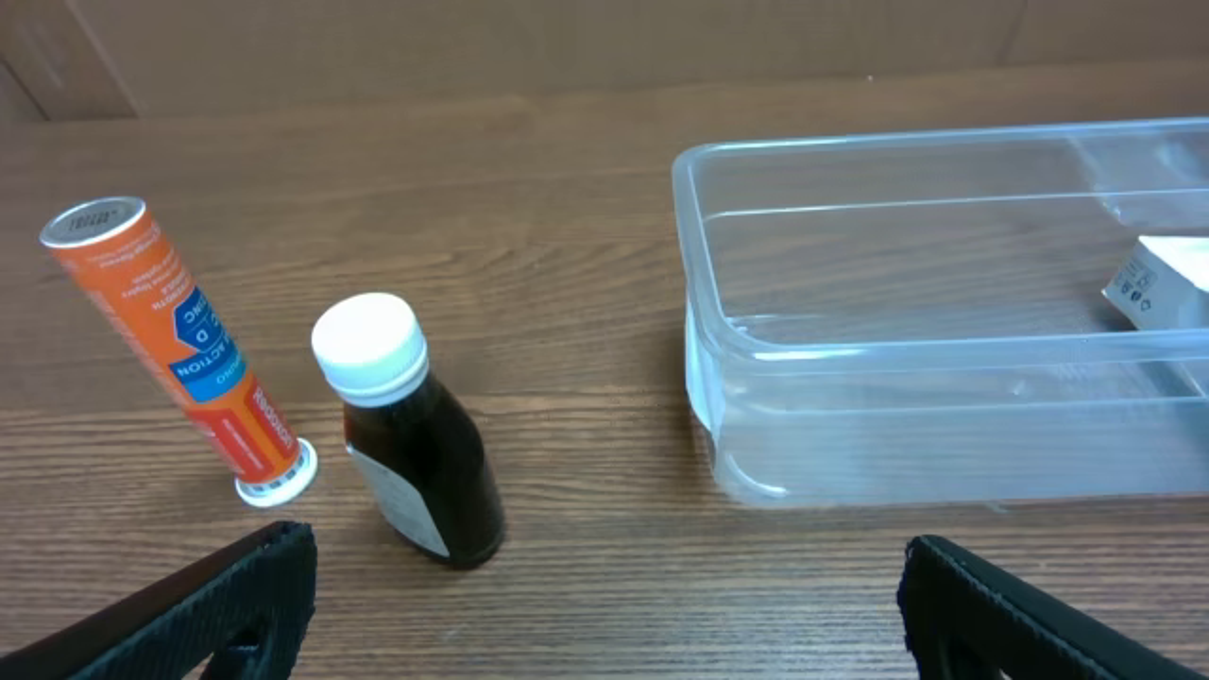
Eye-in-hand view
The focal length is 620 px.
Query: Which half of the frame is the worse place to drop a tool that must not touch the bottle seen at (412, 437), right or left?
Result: left
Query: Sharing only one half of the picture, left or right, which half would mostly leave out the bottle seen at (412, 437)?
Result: right
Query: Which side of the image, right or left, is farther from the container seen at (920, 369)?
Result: left
